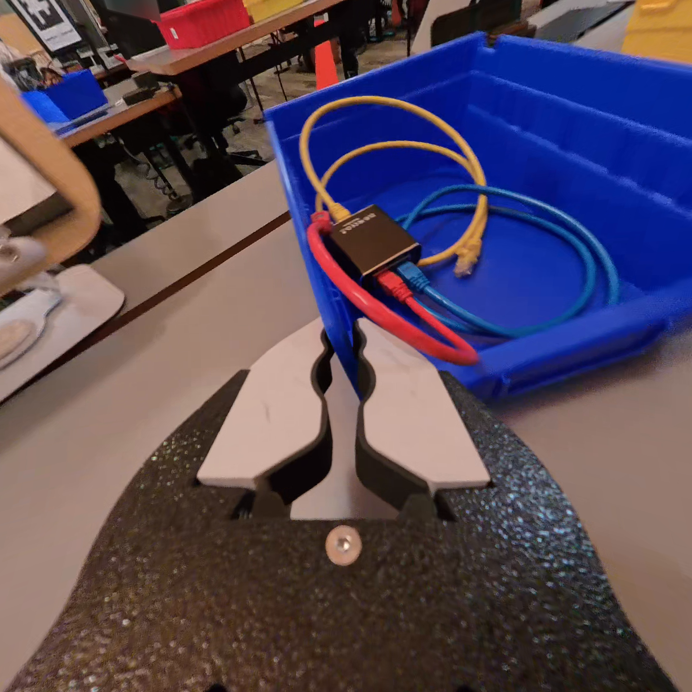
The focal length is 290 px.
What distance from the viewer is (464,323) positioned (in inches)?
7.67

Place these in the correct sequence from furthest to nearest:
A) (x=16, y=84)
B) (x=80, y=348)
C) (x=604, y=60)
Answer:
(x=16, y=84)
(x=80, y=348)
(x=604, y=60)

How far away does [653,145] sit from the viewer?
16.6 cm

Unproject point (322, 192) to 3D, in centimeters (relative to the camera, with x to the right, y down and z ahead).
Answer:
(-1.9, -12.5, 23.6)

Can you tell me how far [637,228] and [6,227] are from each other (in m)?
0.421

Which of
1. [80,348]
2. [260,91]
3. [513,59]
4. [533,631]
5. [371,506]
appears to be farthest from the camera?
[260,91]

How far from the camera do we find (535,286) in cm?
21.2

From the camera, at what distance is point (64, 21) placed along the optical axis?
142.9cm

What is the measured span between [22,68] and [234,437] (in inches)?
81.05

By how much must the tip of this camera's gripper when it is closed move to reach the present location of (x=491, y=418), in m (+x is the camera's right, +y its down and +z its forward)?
(0.039, 0.030, -0.066)

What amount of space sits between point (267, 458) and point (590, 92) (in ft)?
0.949

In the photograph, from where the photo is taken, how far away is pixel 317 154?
0.287m

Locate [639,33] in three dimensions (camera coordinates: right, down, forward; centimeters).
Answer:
(27.1, -28.9, 26.8)

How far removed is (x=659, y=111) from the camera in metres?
0.162

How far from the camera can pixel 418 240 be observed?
266mm

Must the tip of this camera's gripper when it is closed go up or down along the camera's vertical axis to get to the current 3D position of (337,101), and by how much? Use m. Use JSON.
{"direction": "up", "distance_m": 0.197}

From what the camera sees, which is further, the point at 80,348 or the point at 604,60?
the point at 80,348

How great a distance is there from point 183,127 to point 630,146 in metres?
2.020

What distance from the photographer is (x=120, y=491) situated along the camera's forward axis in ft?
0.631

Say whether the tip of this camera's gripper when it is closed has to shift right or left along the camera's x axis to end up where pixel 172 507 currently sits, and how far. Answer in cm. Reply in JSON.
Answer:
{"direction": "left", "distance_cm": 3.4}

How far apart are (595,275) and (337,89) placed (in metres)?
0.260

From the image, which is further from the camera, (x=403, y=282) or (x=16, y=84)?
(x=16, y=84)

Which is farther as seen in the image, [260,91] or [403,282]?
[260,91]

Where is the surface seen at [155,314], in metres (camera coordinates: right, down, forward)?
(-0.195, -0.032, 0.297)

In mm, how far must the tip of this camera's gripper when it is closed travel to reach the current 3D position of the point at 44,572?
231

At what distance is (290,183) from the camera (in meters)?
0.174

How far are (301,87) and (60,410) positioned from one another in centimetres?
450.1
